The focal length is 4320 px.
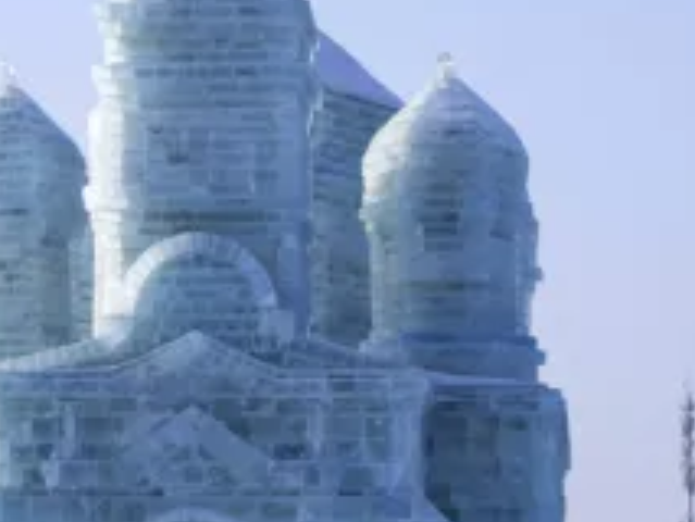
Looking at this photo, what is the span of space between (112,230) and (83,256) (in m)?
4.41

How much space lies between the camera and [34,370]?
45801 mm

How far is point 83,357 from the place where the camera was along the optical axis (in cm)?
4619

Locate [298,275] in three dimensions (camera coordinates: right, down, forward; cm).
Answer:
(-55, 16, 4846)

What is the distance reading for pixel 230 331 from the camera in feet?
153

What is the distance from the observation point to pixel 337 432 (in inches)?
1805

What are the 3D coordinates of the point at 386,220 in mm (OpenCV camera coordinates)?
(469, -489, 51880)

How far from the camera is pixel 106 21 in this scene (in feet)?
158

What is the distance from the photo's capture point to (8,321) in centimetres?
5177

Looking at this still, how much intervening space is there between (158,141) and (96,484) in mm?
4580

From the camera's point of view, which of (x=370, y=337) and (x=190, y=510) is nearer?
(x=190, y=510)

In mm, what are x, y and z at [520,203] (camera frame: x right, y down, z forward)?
(2078, -685, 52015)

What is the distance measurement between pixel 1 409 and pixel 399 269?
7648 mm

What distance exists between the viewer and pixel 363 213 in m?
52.5

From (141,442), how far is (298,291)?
142 inches

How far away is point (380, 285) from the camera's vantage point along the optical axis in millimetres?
52571

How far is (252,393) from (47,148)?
6662 mm

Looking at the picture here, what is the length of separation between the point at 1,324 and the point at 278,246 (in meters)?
4.93

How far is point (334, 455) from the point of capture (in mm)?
45746
